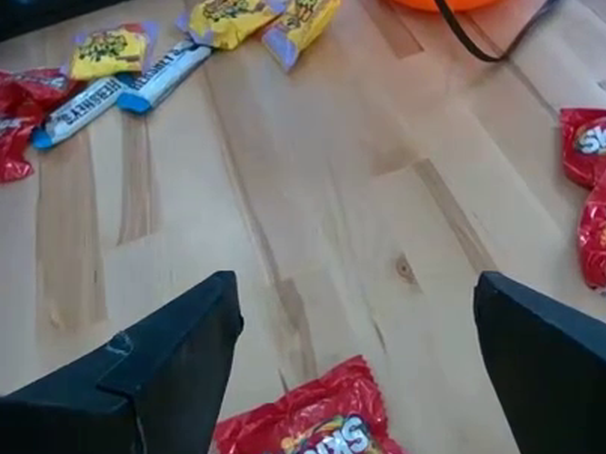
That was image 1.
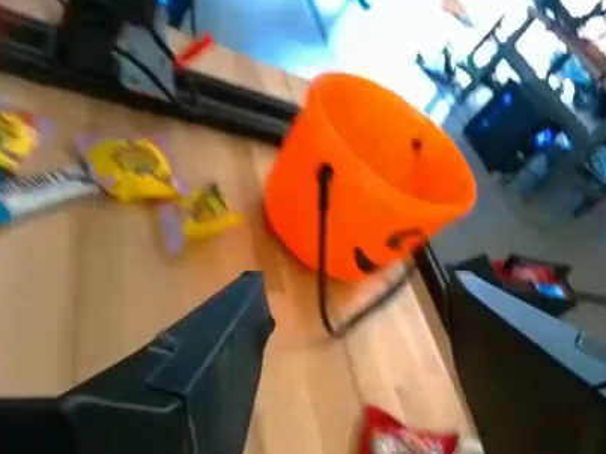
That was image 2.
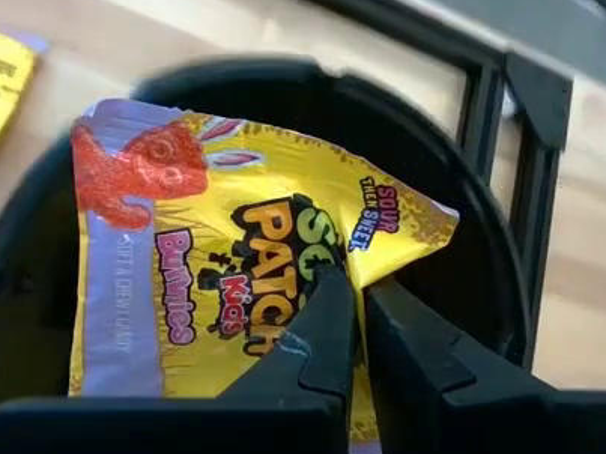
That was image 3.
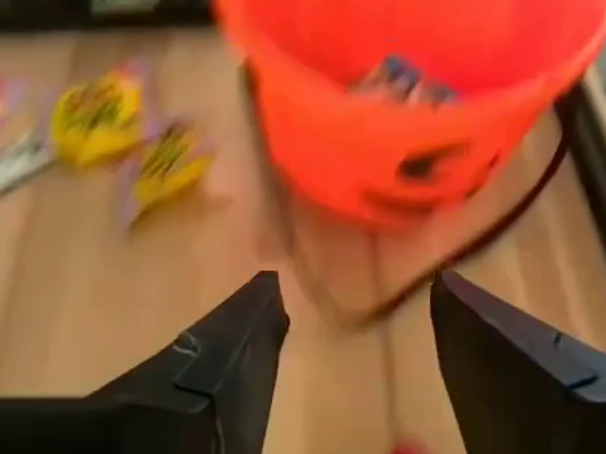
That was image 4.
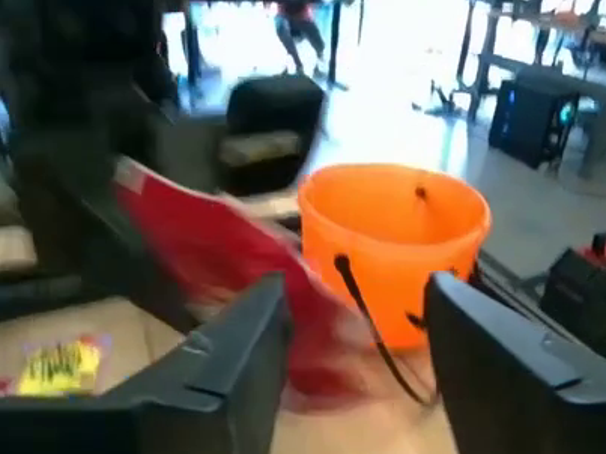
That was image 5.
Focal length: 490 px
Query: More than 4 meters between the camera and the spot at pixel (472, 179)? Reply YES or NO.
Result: NO
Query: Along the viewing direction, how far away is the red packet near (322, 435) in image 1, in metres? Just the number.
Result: 0.225
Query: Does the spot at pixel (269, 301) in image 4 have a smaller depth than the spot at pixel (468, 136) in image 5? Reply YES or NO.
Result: YES
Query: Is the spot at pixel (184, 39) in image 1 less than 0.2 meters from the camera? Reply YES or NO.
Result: NO
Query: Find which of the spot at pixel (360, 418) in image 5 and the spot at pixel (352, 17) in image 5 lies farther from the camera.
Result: spot at pixel (352, 17) in image 5
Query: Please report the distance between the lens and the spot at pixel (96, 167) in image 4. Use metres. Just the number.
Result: 0.327
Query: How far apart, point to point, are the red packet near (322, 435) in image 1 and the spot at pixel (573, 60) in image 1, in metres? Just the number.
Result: 0.305
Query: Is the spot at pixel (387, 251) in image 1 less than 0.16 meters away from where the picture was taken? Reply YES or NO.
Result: NO
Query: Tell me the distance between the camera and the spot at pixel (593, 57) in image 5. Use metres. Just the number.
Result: 3.224
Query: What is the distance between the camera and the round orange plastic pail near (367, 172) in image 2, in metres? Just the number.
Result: 0.355
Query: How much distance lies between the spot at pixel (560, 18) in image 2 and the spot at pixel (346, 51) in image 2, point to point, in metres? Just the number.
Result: 1.591
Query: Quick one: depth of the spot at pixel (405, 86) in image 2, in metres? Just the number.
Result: 3.498
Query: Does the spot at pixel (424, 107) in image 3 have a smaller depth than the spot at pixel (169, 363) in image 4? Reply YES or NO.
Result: NO
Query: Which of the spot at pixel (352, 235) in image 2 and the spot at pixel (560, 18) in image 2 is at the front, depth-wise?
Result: spot at pixel (352, 235) in image 2
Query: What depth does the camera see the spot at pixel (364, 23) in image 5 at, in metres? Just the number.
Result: 4.491
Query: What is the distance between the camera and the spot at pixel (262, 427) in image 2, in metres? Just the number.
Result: 0.338
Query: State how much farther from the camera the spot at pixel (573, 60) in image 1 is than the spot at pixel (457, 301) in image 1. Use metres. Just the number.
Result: 0.078
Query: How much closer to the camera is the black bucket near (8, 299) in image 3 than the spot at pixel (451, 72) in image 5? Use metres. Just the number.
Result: 4.096
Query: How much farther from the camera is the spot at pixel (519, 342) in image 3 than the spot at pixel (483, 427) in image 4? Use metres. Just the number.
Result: 0.103
